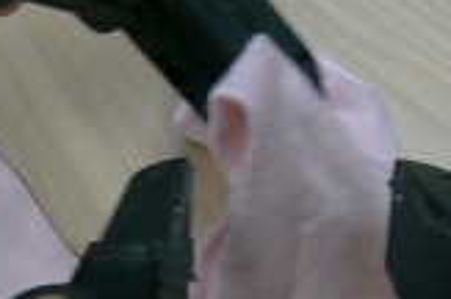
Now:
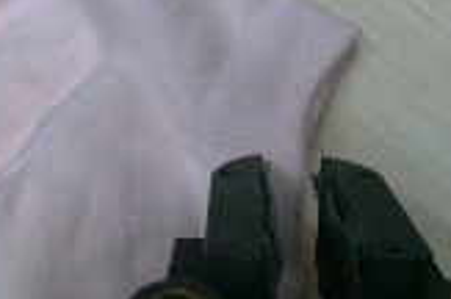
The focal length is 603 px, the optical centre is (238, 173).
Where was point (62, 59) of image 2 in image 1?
out of view
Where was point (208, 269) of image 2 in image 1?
on the gripper
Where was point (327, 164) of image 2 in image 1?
on the gripper
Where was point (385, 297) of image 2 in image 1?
on the gripper
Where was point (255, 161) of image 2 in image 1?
on the gripper
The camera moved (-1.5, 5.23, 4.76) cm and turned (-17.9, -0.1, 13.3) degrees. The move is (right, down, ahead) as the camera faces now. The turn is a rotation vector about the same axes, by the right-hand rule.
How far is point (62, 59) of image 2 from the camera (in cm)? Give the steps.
In image 1: out of view, so can't triangulate
Depth ≈ 12.4 cm
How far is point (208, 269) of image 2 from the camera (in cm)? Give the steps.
In image 1: it moves with the camera, so can't triangulate
Depth ≈ 7.5 cm
